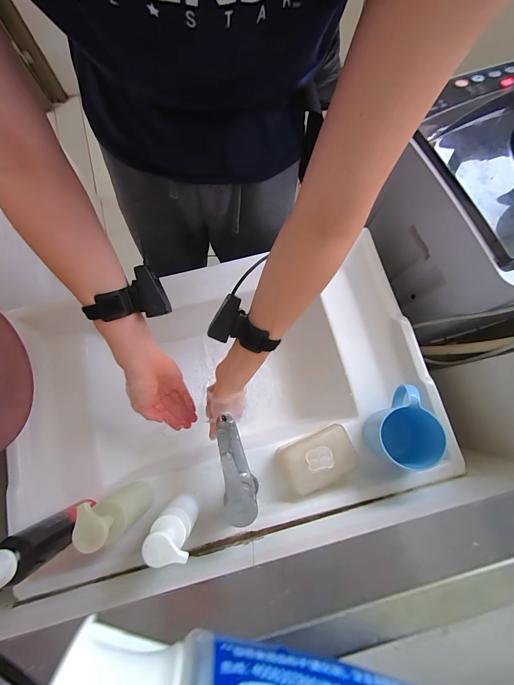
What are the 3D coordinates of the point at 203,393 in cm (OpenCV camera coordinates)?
(-12.0, 11.3, 65.6)

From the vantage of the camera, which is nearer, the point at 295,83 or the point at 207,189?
the point at 295,83

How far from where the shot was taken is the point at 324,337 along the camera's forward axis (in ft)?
1.961

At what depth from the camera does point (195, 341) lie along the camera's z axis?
2.203ft

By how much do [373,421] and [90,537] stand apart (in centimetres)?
44.5

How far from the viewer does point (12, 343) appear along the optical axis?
1.541 feet

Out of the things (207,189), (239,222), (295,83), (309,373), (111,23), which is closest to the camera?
(111,23)

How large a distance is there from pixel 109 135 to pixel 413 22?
41.2cm

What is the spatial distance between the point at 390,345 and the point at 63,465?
1.987ft

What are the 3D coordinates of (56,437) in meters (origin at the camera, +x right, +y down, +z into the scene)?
(-0.347, 0.164, 0.500)

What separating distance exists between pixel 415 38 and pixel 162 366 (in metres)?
0.422

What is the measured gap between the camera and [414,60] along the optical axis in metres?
0.206

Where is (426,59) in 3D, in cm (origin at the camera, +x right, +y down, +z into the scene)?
(11.6, -19.4, 20.5)

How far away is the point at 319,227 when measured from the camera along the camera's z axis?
0.317m

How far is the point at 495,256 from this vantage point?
1.391 feet

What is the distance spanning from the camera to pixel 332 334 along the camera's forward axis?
0.580m

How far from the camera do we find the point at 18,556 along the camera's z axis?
0.312 m

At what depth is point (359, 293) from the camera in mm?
572

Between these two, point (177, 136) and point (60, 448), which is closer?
point (177, 136)

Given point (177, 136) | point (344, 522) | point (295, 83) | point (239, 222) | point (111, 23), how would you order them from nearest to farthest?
point (111, 23) < point (295, 83) < point (177, 136) < point (344, 522) < point (239, 222)

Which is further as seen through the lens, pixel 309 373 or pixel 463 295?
pixel 309 373

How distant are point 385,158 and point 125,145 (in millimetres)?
370

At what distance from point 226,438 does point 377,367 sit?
0.303 m
